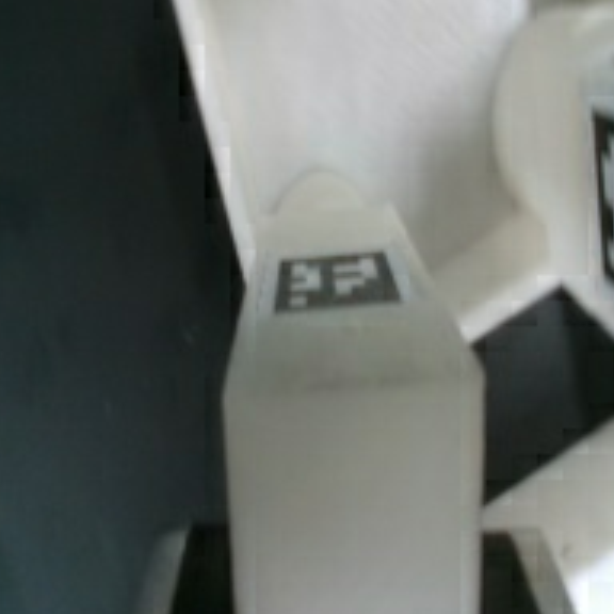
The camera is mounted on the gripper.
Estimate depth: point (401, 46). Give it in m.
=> Relative to the camera, point (401, 46) sits at a depth of 0.135 meters.
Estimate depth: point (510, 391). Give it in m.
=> Relative to the camera, point (510, 391) sits at a depth of 0.157 meters.
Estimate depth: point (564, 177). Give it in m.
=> Relative to the camera, point (564, 177) sits at a depth of 0.107 meters.
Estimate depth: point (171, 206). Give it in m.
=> Relative to the camera, point (171, 206) sits at a depth of 0.143 meters.
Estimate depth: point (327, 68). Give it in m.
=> Relative to the camera, point (327, 68) sits at a depth of 0.135 meters.
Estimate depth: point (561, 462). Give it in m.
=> Relative to the camera, point (561, 462) sits at a depth of 0.154 meters.
